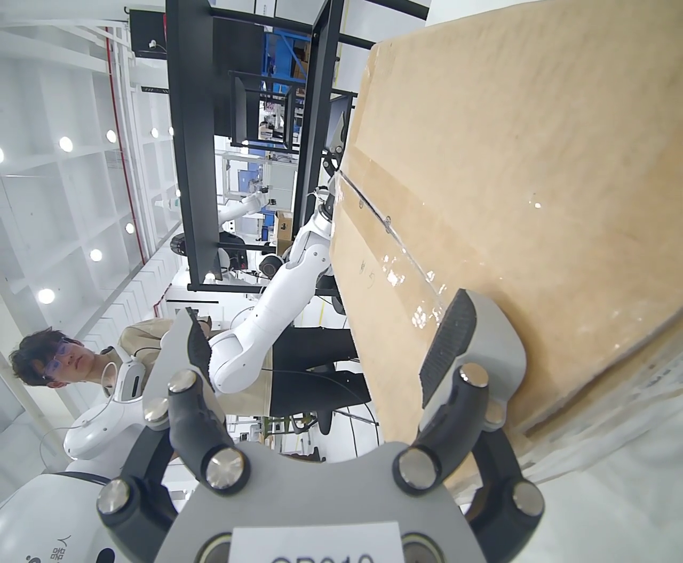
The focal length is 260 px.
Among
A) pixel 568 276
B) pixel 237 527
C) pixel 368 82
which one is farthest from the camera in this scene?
pixel 368 82

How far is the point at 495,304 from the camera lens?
0.09 meters

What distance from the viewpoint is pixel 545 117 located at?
79 millimetres

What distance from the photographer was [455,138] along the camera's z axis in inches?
4.77

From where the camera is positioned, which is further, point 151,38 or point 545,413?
point 151,38

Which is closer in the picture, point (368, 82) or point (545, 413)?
point (545, 413)

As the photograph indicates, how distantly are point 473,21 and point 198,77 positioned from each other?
0.81 metres

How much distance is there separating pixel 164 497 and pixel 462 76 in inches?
7.61

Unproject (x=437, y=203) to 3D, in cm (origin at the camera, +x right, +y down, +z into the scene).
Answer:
(5.5, -3.9, 13.4)

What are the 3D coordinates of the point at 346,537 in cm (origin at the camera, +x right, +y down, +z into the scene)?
(0.2, 4.7, 4.5)

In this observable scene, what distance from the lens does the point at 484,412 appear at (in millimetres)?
67

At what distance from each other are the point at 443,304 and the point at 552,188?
66 millimetres

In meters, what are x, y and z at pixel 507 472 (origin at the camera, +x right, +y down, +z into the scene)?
(0.046, 0.051, 0.065)

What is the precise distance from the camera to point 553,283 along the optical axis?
0.08 metres

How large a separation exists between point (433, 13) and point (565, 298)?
566 mm

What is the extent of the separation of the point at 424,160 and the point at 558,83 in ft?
0.24

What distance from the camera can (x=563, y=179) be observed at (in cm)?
7.4

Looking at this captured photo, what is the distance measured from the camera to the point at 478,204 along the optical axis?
10.7 centimetres

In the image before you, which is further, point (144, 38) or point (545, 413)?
point (144, 38)

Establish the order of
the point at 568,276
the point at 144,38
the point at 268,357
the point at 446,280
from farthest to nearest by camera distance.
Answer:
the point at 144,38
the point at 268,357
the point at 446,280
the point at 568,276

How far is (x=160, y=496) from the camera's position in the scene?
63mm

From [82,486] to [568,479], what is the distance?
0.58 m

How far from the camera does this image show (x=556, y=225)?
0.08 meters
